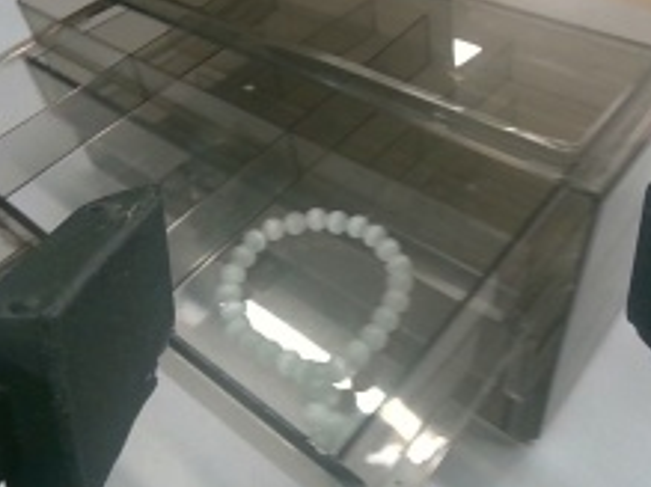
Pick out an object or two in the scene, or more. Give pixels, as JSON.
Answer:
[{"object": "bracelet", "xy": [313, 304]}]

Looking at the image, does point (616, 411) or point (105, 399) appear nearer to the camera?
point (105, 399)

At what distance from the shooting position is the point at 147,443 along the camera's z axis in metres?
0.214

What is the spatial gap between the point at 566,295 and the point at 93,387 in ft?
0.341

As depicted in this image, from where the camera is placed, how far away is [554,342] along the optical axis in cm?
15.4

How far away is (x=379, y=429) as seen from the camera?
0.103 meters

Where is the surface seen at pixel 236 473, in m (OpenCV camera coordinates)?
(-0.027, 0.071, 0.202)

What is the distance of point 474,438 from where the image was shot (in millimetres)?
200

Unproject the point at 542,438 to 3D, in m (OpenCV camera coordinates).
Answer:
(0.067, 0.060, 0.198)

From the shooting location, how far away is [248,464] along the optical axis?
0.669 ft

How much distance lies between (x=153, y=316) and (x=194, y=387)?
4.5 centimetres

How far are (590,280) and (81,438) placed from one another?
115 mm

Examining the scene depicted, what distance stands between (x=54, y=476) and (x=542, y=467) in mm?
159

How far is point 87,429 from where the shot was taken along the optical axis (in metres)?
0.073

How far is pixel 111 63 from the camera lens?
0.226m

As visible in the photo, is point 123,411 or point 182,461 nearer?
point 123,411

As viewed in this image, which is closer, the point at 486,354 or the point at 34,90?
the point at 486,354

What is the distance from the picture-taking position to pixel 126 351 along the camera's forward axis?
0.082 m
